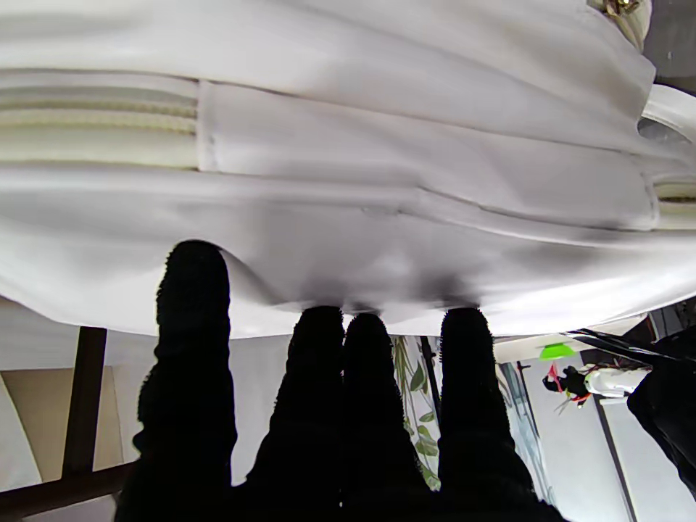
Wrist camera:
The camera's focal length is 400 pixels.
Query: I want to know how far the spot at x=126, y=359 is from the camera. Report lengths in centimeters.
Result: 44.0 centimeters
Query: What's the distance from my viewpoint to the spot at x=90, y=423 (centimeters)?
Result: 23.3 centimeters
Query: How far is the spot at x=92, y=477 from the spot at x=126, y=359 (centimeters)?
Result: 24.1 centimeters
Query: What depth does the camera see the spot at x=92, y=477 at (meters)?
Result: 0.222 meters
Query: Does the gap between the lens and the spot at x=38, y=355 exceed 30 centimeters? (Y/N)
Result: Y
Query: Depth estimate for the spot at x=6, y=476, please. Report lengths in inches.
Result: 13.2 inches
